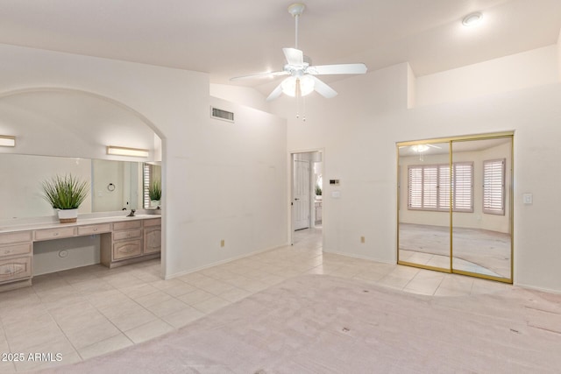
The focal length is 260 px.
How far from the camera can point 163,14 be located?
2.56 metres

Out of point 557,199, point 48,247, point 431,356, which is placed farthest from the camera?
point 48,247

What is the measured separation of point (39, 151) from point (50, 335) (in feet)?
9.65

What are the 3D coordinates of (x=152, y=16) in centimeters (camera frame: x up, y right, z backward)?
(168, -126, -257)

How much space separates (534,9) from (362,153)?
2776mm

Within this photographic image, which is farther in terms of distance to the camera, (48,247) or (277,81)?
(277,81)

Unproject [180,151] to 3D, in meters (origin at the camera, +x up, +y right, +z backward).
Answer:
(0.55, -1.57, -4.09)

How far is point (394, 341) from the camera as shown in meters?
2.32

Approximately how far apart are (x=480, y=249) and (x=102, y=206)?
20.9ft

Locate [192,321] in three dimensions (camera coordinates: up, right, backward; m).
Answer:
(-1.39, -0.91, -2.72)

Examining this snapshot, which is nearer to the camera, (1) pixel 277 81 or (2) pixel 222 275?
(2) pixel 222 275

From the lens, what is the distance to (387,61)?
4371mm

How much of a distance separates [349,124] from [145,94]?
3.57 meters

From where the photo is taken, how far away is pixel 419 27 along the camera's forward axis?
3.26 meters

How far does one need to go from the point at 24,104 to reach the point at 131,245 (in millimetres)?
2632

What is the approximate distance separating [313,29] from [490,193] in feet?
11.4

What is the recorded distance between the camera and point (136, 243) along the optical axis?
4.66 m

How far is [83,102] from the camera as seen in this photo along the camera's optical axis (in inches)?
173

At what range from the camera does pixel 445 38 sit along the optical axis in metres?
3.57

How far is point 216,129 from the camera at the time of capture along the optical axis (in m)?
4.59

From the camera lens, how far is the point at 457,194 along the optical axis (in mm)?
4184

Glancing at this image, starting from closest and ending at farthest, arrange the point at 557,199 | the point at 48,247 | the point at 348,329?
1. the point at 348,329
2. the point at 557,199
3. the point at 48,247

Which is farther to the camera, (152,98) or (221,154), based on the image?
(221,154)
